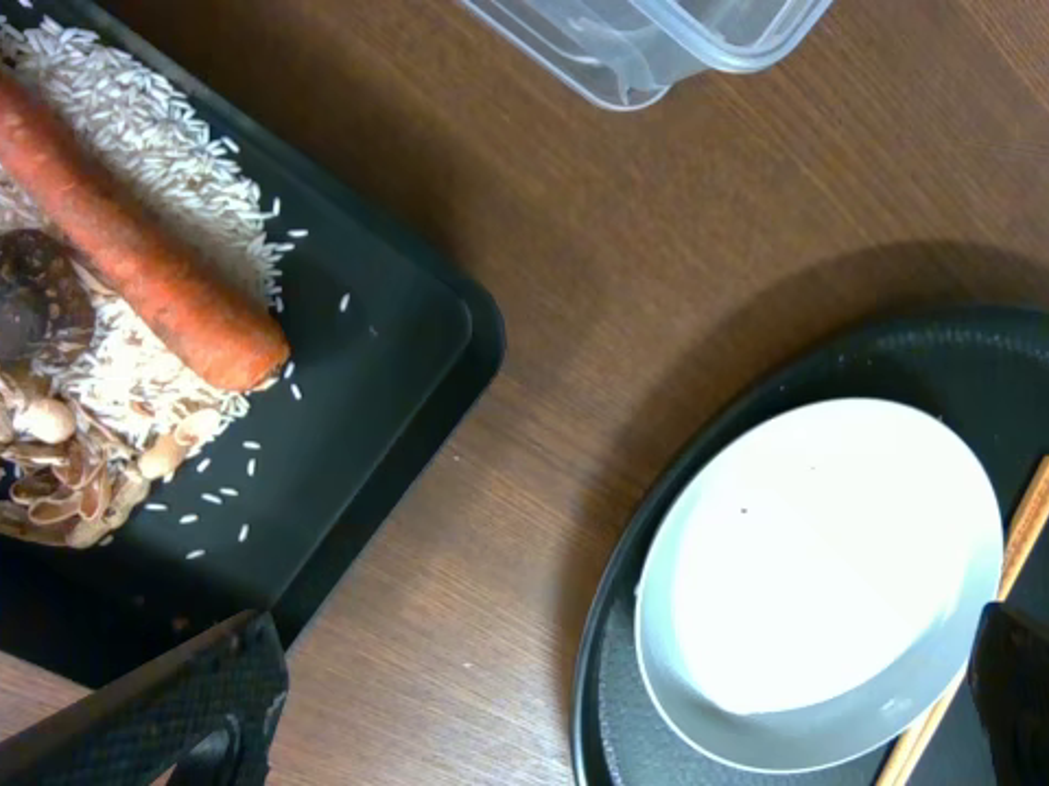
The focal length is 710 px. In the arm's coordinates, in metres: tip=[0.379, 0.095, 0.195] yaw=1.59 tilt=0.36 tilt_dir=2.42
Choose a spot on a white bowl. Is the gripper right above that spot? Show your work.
White bowl: at (822, 568)
Spot straight below the gripper: (506, 385)
Gap right in the image ≈ 0.148 m
Gap up in the image ≈ -0.095 m
Image right, in the arm's axes = (cos(yaw), sin(yaw)) = (cos(1.59), sin(1.59)) = (-0.019, 1.000)
Image up, in the arm's axes = (-sin(yaw), cos(yaw)) = (-1.000, -0.019)
Move = gap right × image right + gap up × image up = 0.148 × (-0.019, 1.000) + (-0.095) × (-1.000, -0.019) = (0.092, 0.150) m
Goal = tip + move = (0.379, 0.095) + (0.092, 0.150) = (0.471, 0.245) m
Length of the move = √(0.092² + 0.150²) = 0.176 m
Lined up (within 0.02 m)? 0.176 ≥ 0.02, so no
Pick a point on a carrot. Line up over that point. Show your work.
Carrot: at (217, 328)
Spot straight below the gripper: (506, 385)
Gap right in the image ≈ -0.094 m
Gap up in the image ≈ 0.029 m
Image right, in the arm's axes = (cos(yaw), sin(yaw)) = (cos(1.59), sin(1.59)) = (-0.019, 1.000)
Image up, in the arm's axes = (-sin(yaw), cos(yaw)) = (-1.000, -0.019)
Move = gap right × image right + gap up × image up = -0.094 × (-0.019, 1.000) + 0.029 × (-1.000, -0.019) = (-0.027, -0.095) m
Goal = tip + move = (0.379, 0.095) + (-0.027, -0.095) = (0.352, 0.000) m
Length of the move = √((-0.027)² + (-0.095)²) = 0.099 m
Lined up before moving (within 0.02 m)? 0.099 ≥ 0.02, so no
